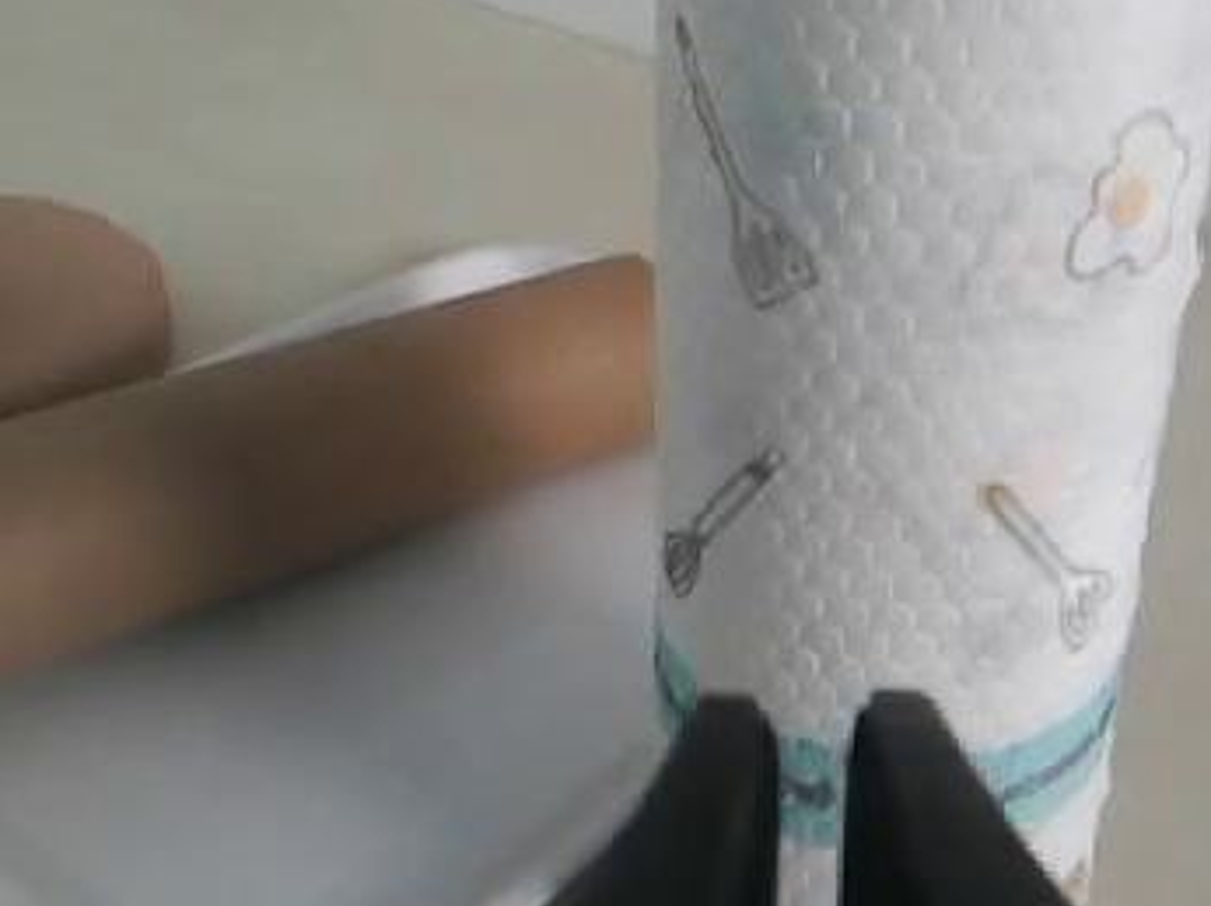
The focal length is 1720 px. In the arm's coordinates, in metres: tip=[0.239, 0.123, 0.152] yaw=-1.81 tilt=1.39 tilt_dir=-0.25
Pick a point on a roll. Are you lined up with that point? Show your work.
Roll: pixel (960, 183)
Going straight down, the gripper lands: below the image
Offset right in the image ≈ 0.018 m
Offset up in the image ≈ 0.110 m
Image right, in the arm's axes = (cos(yaw), sin(yaw)) = (cos(-1.81), sin(-1.81)) = (-0.237, -0.972)
Image up, in the arm's axes = (-sin(yaw), cos(yaw)) = (0.972, -0.237)
Move = offset right · image right + offset up · image up = 0.018 · (-0.237, -0.972) + 0.110 · (0.972, -0.237) = (0.103, -0.044) m
Goal = tip + move = (0.239, 0.123) + (0.103, -0.044) = (0.342, 0.079) m
Length of the move = √(0.103² + (-0.044)²) = 0.112 m
Lined up (within 0.02 m)? 0.112 ≥ 0.02, so no
